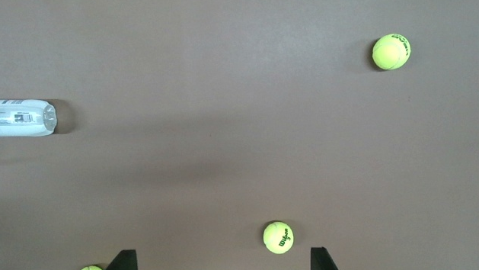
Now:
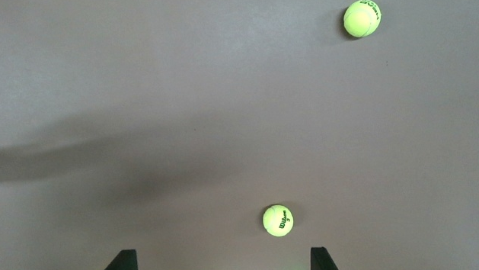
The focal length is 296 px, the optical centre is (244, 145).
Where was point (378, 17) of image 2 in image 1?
[407, 53]
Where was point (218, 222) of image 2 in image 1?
[219, 230]
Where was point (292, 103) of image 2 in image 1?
[310, 124]
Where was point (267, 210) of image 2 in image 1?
[269, 225]
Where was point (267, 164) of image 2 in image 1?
[276, 180]
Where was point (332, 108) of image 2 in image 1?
[348, 135]
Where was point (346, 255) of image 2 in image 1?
out of view
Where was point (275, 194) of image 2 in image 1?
[279, 211]
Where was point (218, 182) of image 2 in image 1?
[224, 190]
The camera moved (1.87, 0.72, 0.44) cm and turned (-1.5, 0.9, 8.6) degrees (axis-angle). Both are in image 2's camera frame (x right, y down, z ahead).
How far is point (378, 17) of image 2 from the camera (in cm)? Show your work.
Same point in image 1: (407, 53)
Lens distortion: small
Corrected for the turn = (407, 53) rotated by (1.5, -0.9, -8.6) degrees = (386, 22)
Shift in x = 386 - 378 = 8 px, too small to triangulate
Estimated depth ≈ 54.8 cm
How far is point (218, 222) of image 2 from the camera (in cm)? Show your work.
Same point in image 1: (219, 230)
Lens distortion: small
Corrected for the turn = (219, 230) rotated by (1.5, -0.9, -8.6) degrees = (227, 225)
Shift in x = 227 - 218 = 9 px, too small to triangulate
Estimated depth ≈ 70.0 cm
